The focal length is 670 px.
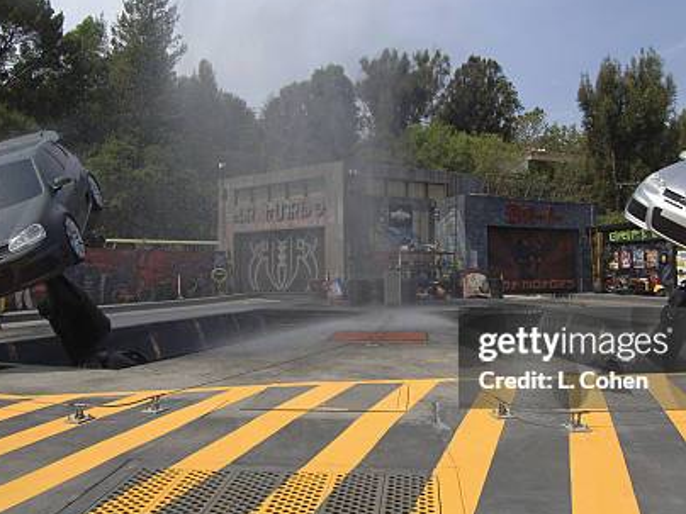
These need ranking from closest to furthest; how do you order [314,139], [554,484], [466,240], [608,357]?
[554,484] < [608,357] < [466,240] < [314,139]

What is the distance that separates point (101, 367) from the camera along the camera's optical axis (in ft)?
36.9

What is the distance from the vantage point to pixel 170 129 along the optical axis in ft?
155

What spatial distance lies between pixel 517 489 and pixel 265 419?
2.76 metres

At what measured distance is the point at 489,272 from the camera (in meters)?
33.7

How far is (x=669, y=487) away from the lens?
462 cm

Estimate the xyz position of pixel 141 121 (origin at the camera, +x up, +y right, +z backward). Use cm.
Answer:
(921, -1359, -4555)

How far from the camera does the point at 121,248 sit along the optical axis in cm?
3199

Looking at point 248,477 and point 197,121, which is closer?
point 248,477

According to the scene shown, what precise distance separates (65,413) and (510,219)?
29545mm

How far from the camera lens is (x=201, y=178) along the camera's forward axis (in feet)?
156

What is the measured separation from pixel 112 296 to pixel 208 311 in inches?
321

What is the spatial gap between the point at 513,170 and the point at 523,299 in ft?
93.3

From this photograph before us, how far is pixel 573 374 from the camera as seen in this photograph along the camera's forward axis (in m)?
7.24

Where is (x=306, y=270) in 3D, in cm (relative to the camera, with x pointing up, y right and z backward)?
(-71, -191, -3536)

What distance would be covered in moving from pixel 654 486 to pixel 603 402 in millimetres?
2483

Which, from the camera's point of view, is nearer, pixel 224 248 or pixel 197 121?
pixel 224 248

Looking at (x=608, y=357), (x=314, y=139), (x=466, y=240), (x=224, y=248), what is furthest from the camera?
(x=314, y=139)

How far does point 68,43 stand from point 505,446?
44974 millimetres

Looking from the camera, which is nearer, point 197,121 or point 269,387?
point 269,387

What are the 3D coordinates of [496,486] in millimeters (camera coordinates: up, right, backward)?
(-1615, 1085, -4715)

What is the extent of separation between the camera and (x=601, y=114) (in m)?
42.4

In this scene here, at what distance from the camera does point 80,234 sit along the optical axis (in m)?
10.6
